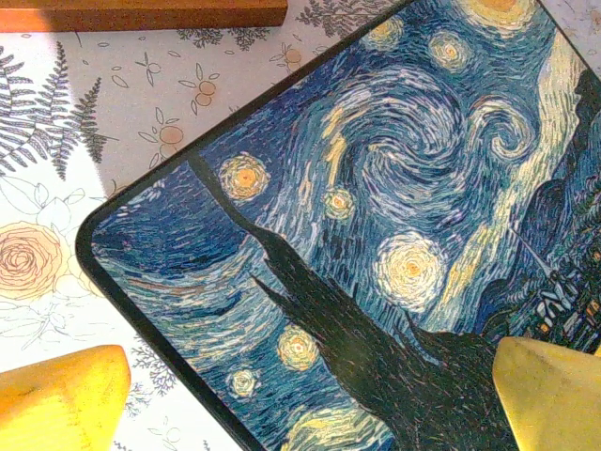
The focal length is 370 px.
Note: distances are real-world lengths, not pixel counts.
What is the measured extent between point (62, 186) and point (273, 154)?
13.0 cm

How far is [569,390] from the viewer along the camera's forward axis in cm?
6.8

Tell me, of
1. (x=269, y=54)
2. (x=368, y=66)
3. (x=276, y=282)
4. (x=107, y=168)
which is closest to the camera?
(x=276, y=282)

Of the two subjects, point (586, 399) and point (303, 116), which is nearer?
point (586, 399)

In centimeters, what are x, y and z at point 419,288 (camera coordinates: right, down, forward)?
(4.6, 2.5, 14.4)

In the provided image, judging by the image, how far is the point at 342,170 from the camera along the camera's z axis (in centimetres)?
14.2

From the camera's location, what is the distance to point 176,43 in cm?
22.0

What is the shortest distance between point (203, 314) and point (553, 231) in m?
0.158

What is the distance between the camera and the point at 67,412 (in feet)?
0.237

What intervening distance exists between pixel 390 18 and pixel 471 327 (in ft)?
0.447

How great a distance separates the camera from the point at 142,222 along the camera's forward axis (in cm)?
12.0

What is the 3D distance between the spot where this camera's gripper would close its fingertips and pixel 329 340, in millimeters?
39

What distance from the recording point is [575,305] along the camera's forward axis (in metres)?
0.164

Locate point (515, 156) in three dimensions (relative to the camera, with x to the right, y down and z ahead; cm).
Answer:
(9.7, -3.2, 16.7)

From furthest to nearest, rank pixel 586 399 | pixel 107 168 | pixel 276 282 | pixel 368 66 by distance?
1. pixel 107 168
2. pixel 368 66
3. pixel 276 282
4. pixel 586 399

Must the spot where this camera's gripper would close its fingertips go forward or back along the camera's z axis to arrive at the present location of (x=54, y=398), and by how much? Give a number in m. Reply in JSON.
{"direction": "back", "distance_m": 0.025}

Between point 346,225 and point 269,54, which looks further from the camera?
point 269,54

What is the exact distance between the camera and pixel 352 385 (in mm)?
131

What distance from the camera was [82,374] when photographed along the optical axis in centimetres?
7.7

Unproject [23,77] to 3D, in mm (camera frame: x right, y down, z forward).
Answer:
(-150, -80, 194)

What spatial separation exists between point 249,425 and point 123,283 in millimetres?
62

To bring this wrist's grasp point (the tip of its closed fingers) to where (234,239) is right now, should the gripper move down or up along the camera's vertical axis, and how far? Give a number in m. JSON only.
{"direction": "up", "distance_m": 0.030}

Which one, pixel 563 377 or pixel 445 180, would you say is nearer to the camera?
pixel 563 377

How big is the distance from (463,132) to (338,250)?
80mm

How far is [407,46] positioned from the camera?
15.9cm

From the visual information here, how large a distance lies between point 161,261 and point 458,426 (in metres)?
0.127

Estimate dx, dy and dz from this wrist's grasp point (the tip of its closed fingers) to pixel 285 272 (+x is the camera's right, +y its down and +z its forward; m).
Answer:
(-0.008, -0.018, 0.037)
